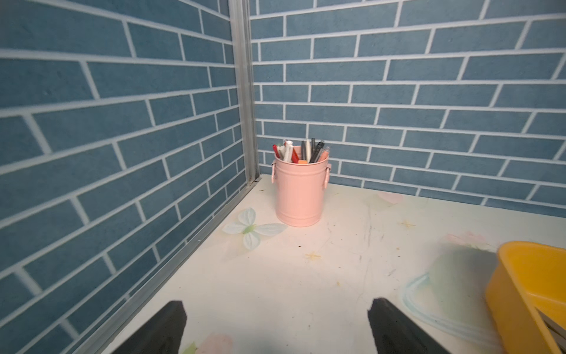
The TCP must translate sideways to align with the pink pen cup at 299,192, by 4 cm to the right.
The axial distance from the jaws to the pink pen cup at 299,192 is 24 cm.
